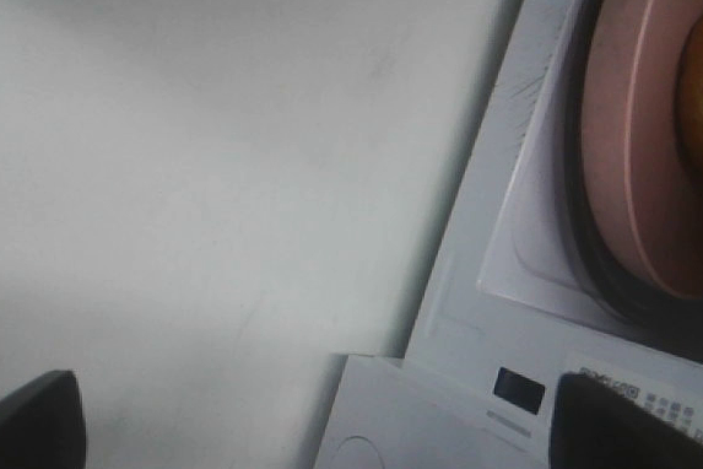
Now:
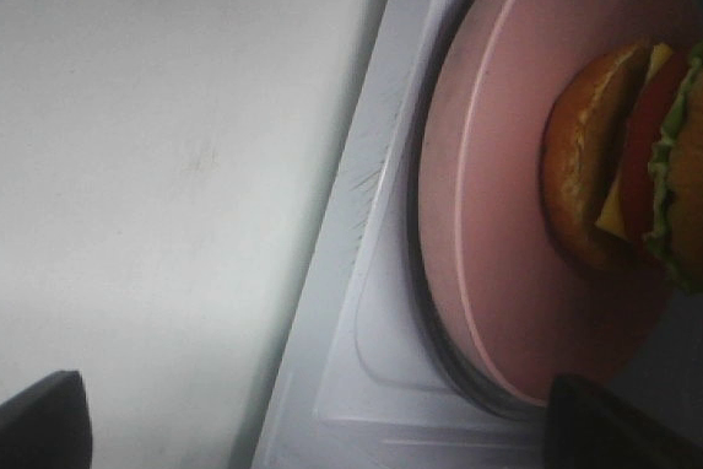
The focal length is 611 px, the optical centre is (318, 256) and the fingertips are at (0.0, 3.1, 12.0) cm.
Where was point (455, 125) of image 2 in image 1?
[633, 23]
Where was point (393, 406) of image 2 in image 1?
[539, 293]
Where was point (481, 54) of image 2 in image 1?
out of view
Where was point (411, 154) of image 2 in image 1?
[571, 65]
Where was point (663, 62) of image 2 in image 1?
out of view
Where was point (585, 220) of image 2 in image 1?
out of view
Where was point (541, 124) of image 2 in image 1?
[680, 48]
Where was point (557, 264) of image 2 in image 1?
[685, 183]
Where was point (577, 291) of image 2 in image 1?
[696, 211]
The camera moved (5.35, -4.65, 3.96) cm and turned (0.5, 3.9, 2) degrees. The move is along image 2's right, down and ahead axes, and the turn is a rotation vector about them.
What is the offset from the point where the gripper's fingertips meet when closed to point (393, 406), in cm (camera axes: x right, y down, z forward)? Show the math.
Same point in image 1: (539, 293)
Lens distortion: small
With the camera's turn undone = (539, 293) rotated by (-0.5, -3.9, -2) degrees = (494, 291)
Parallax in y = 291 − 406 = -115 px
Pixels from centre = 291 − 256 = 35 px
Depth = (focal length × move down − pixels from centre × move ahead) / parallax = (611 × (-4.65) − 35 × 3.96) / (-115) = (-2841.15 − 138.6) / (-115) = -2979.75 / (-115) = 25.9 cm
Right of the camera = (x − centre x) × depth / focal length = (393 − 318) × 25.9 / 611 = 3.2 cm
Down from the camera = (y − centre y) × depth / focal length = (406 − 256) × 25.9 / 611 = 6.4 cm
From the fingertips = (right, down, depth) − fingertips = (3.2, 6.4, 25.9) − (0.0, 3.1, 12.0) = (3.2, 3.3, 13.9) cm
If I closed now, would that point be between the fingertips? no
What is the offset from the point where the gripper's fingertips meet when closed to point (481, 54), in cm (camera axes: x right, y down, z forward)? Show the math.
Same point in image 1: out of view, so can't triangulate
Depth by eye ≈ 20.2 cm
Right of the camera = (x − centre x) × depth / focal length = (481 − 318) × 20.2 / 611 = 5.4 cm
Down from the camera = (y − centre y) × depth / focal length = (54 − 256) × 20.2 / 611 = -6.7 cm
From the fingertips = (right, down, depth) − fingertips = (5.4, -6.7, 20.2) − (0.0, 3.1, 12.0) = (5.4, -9.8, 8.2) cm
If I closed now, would that point be between the fingertips? no
